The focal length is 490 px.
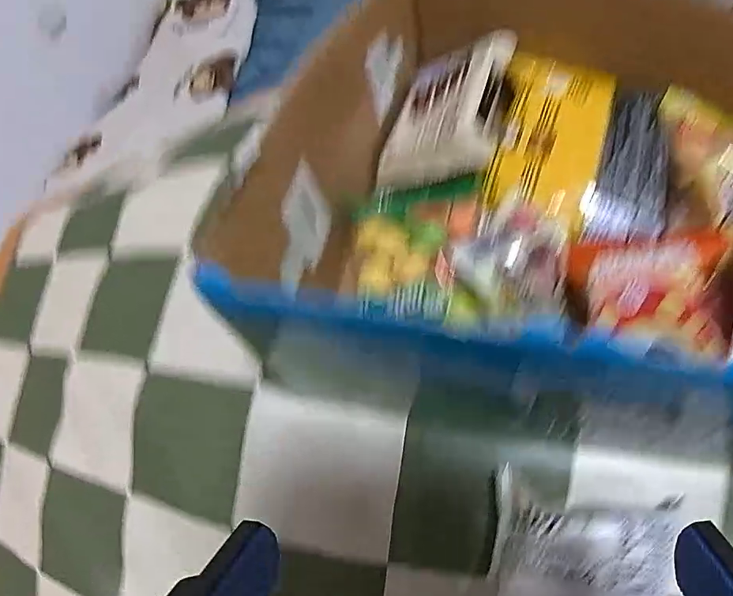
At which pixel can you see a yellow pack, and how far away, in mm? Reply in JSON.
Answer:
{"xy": [554, 131], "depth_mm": 238}

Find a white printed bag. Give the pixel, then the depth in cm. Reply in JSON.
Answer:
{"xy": [186, 67], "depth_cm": 107.8}

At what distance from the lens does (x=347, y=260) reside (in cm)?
25.9

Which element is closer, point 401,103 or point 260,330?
point 260,330

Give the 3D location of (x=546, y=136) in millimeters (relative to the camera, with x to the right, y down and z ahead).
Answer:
(91, -89, 237)

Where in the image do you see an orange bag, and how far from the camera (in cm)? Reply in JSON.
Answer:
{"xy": [652, 285], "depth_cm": 17.7}

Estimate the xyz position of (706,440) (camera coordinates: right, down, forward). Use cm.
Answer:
(12.7, 5.1, 14.4)

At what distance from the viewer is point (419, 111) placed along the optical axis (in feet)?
0.92

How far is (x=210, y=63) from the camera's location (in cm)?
108.6

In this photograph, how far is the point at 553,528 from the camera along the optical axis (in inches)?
6.78

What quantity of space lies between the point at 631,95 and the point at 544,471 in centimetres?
23.3

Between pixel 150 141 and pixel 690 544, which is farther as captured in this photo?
pixel 150 141

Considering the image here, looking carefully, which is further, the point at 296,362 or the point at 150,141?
the point at 150,141

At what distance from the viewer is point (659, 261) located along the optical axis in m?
0.18

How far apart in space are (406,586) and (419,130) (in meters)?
0.24

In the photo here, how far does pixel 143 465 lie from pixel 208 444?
0.05 m

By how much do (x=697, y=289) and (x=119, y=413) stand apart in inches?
12.28

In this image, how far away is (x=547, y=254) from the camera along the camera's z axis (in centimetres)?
20.6

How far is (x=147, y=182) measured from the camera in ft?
1.16

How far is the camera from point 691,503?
173mm
